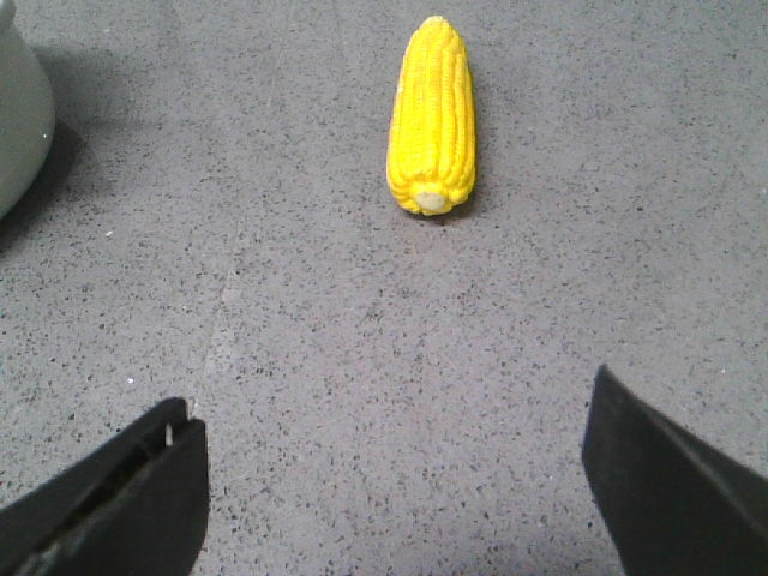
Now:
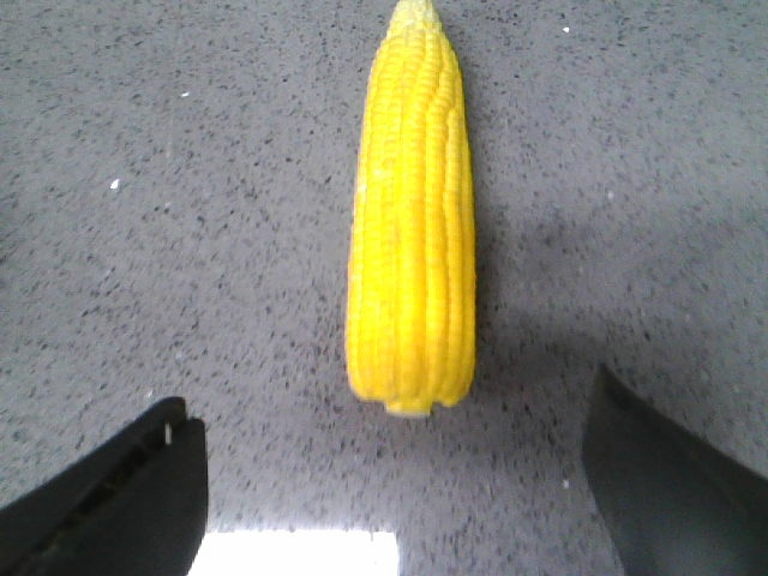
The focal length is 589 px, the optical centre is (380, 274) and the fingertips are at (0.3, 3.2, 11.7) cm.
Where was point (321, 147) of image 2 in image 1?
[371, 101]
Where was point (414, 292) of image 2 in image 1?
[434, 119]
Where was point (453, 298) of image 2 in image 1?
[459, 127]
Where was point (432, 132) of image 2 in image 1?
[446, 57]
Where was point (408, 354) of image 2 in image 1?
[430, 145]
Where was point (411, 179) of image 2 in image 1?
[432, 72]
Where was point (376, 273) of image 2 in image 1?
[409, 116]
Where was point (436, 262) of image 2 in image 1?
[449, 108]
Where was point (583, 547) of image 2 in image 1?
[558, 301]
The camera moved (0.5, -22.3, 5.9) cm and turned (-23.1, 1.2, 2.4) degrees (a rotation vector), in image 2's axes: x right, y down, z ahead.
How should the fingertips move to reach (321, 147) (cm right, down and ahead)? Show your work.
In image 1: (371, 101)
Lens distortion: small
With the camera's turn undone = (371, 101) rotated by (23.1, -1.2, -2.4) degrees = (340, -210)
Disparity in y = -210 - 147 = -357 px
Pixels from centre = -210 - 274 = -484 px
Depth = (focal length × move down - pixels from centre × move ahead) / disparity = (589 × (-22.3) - (-484) × 5.9) / (-357) = (-13134.7 - (-2855.6)) / (-357) = -10279.1 / (-357) = 28.8 cm
Right of the camera = (x - centre x) × depth / focal length = (321 - 380) × 28.8 / 589 = -2.9 cm
Down from the camera = (y - centre y) × depth / focal length = (147 - 274) × 28.8 / 589 = -6.2 cm
From the fingertips = (right, down, depth) - fingertips = (-2.9, -6.2, 28.8) - (0.3, 3.2, 11.7) = (-3.2, -9.4, 17.1) cm
If I closed now, would that point be between the fingertips? no
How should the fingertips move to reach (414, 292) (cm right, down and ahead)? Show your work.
In image 1: (434, 119)
Lens distortion: small
With the camera's turn undone = (434, 119) rotated by (23.1, -1.2, -2.4) degrees = (418, -186)
Disparity in y = -186 - 292 = -478 px
Pixels from centre = -186 - 274 = -460 px
Depth = (focal length × move down - pixels from centre × move ahead) / disparity = (589 × (-22.3) - (-460) × 5.9) / (-478) = (-13134.7 - (-2714)) / (-478) = -10420.7 / (-478) = 21.8 cm
Right of the camera = (x - centre x) × depth / focal length = (414 - 380) × 21.8 / 589 = 1.3 cm
Down from the camera = (y - centre y) × depth / focal length = (292 - 274) × 21.8 / 589 = 0.7 cm
From the fingertips = (right, down, depth) - fingertips = (1.3, 0.7, 21.8) - (0.3, 3.2, 11.7) = (1.0, -2.5, 10.1) cm
If I closed now, would that point be between the fingertips? no
